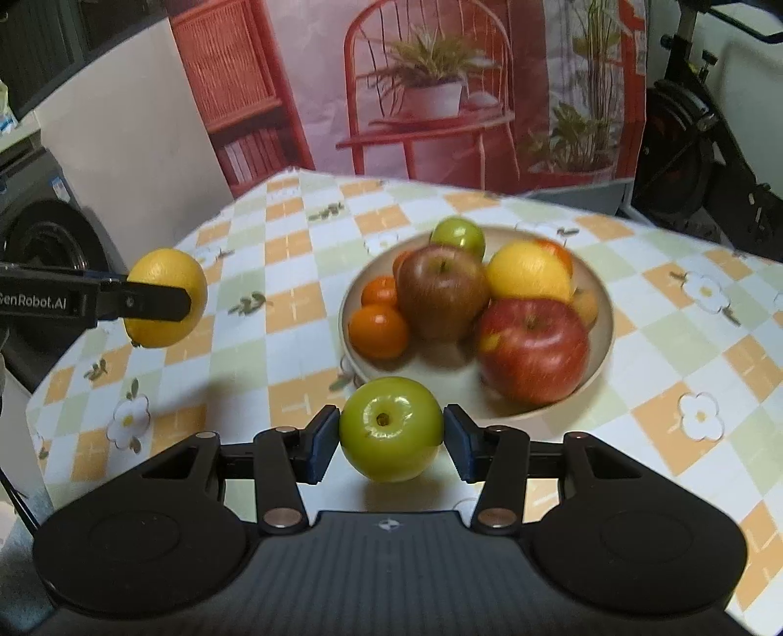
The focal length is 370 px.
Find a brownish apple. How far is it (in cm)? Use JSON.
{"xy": [441, 281], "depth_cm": 22.1}
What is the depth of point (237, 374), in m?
0.275
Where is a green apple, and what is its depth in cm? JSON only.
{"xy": [392, 420], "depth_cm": 12.5}
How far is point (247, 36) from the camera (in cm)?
54.5
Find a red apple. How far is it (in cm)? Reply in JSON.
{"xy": [534, 345], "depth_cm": 17.3}
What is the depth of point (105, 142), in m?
0.811
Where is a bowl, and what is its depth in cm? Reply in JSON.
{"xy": [447, 370], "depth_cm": 24.0}
